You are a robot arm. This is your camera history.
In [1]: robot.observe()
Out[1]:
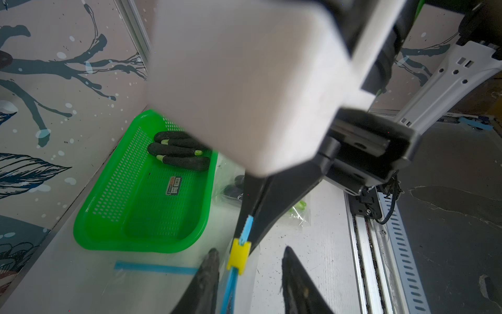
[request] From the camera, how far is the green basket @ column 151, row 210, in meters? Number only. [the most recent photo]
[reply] 0.457
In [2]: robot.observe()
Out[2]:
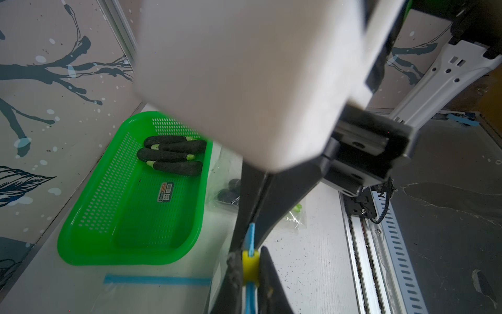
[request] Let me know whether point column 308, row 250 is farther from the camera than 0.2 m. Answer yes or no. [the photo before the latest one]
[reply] Yes
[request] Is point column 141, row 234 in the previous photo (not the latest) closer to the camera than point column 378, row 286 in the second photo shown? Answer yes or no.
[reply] No
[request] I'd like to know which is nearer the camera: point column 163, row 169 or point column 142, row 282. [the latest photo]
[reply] point column 142, row 282
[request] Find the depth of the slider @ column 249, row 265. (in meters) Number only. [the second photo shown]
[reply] 0.082
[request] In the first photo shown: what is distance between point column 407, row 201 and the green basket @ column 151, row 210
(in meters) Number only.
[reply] 0.675
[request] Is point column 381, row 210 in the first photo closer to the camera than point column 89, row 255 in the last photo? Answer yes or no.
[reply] No
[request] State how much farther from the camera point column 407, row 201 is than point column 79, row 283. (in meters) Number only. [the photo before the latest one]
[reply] 0.097
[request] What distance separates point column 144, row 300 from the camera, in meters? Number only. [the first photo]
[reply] 0.355
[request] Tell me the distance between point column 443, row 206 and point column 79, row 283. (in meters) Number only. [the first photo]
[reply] 0.881
